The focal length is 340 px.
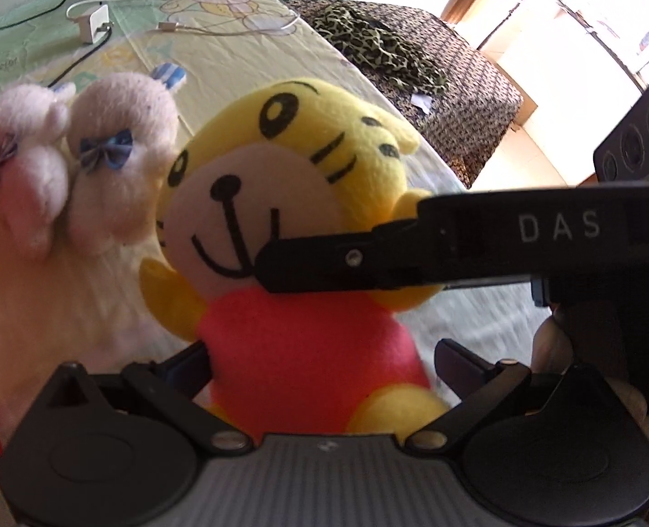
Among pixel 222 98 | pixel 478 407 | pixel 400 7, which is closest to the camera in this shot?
pixel 478 407

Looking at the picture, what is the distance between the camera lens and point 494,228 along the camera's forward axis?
63 mm

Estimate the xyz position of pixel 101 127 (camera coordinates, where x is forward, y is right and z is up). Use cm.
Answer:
(16.0, -13.4, 8.0)

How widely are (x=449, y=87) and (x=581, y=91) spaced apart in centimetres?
177.8

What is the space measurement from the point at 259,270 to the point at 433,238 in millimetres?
62

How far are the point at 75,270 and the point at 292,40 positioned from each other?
0.340 m

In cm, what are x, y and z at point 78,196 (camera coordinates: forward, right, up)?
(16.1, -14.6, 3.9)

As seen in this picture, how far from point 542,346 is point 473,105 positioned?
2.531 ft

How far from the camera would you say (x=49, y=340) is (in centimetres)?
15.5

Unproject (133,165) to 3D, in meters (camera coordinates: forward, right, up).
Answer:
(0.169, -0.111, 0.056)

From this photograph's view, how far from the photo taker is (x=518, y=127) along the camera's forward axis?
207.6 cm

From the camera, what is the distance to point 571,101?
1625 mm

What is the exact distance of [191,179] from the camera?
0.120m

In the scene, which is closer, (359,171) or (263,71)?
(359,171)

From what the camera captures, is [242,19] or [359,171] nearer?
[359,171]

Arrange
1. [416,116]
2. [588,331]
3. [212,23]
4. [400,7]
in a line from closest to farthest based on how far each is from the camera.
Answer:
1. [588,331]
2. [212,23]
3. [416,116]
4. [400,7]

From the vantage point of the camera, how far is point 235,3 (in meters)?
0.350

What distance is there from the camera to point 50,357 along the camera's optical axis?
151mm

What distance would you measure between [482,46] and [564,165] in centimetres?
125.2

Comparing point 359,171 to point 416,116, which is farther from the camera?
point 416,116

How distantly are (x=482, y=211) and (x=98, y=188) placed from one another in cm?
19.5

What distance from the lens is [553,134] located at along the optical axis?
1.876m

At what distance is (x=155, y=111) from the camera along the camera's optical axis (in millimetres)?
175
